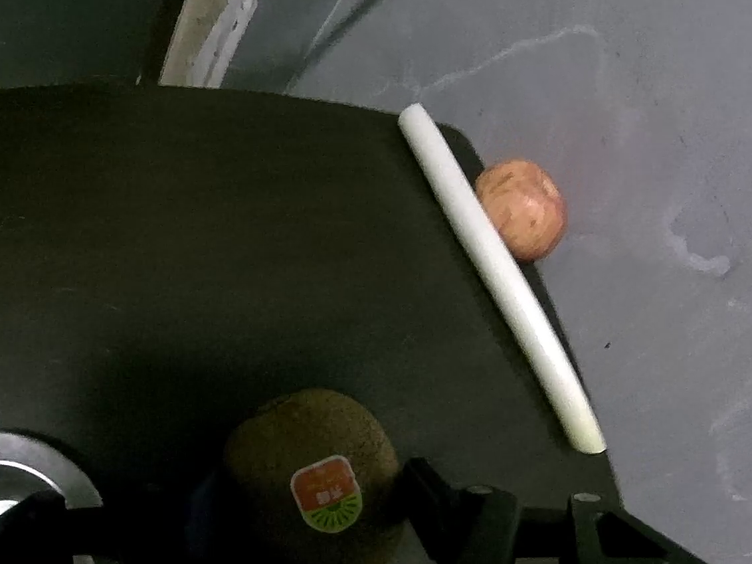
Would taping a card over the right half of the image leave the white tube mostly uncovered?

no

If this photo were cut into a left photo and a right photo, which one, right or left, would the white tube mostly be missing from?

left

